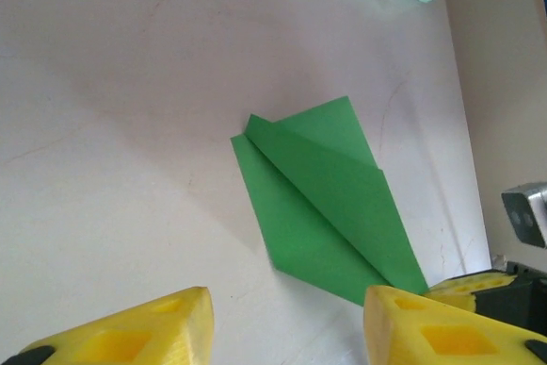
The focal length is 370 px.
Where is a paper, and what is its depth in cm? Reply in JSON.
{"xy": [332, 229], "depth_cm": 26.9}
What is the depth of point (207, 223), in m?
0.240
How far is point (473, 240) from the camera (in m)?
0.578
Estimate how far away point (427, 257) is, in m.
0.458
